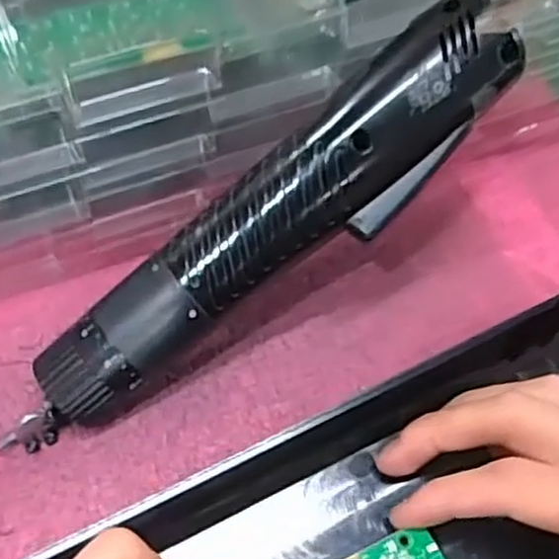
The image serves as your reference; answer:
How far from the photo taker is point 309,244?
0.846ft

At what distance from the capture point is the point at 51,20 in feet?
0.937

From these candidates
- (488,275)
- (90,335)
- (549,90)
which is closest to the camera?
(90,335)

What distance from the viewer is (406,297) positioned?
0.318 meters

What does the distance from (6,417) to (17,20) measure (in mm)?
148

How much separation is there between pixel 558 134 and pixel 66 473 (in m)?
0.272

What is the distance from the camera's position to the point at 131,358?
0.835 feet

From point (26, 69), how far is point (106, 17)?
45mm

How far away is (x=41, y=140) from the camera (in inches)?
10.64

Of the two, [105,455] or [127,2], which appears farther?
[127,2]

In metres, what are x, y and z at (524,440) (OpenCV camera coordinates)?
(0.077, 0.051, 0.238)

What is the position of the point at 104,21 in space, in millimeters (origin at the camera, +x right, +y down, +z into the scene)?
(-66, -96, 287)

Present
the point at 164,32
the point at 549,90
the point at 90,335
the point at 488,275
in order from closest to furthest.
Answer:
the point at 90,335 < the point at 164,32 < the point at 488,275 < the point at 549,90

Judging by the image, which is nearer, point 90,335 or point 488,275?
point 90,335

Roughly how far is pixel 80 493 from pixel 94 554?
6.6 centimetres

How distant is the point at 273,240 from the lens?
0.254m

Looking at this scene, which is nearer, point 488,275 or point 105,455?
point 105,455

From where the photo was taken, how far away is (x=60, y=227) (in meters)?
0.291

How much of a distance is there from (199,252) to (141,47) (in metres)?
0.079

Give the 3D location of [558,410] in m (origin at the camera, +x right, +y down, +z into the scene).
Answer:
(0.088, 0.042, 0.240)

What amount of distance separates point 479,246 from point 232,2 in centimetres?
14.3

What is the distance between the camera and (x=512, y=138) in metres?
0.364

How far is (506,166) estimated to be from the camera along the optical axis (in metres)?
0.357
